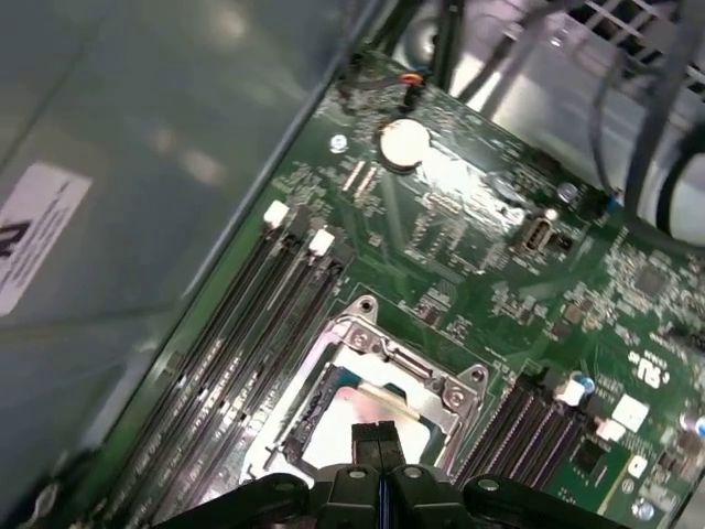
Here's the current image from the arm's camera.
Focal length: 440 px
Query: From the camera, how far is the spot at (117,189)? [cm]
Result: 9.1 cm
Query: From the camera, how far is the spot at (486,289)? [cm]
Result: 18.6 cm
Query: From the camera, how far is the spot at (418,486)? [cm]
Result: 10.3 cm
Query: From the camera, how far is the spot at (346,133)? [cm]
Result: 18.6 cm
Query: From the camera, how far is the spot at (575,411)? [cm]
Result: 17.4 cm
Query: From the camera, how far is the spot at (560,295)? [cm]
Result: 18.7 cm
